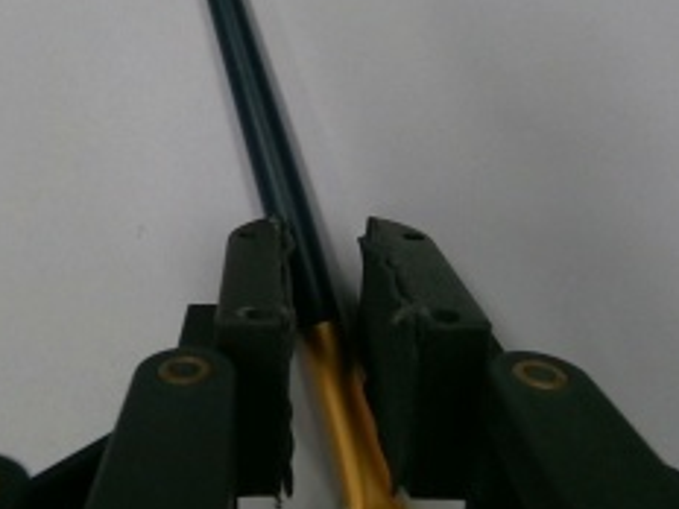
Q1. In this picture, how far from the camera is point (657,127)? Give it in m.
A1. 0.124 m

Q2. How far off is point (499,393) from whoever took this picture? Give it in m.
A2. 0.067 m

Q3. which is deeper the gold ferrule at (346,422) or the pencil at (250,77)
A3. the pencil

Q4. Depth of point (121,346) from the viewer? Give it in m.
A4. 0.107 m

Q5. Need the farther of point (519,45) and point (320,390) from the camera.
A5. point (519,45)

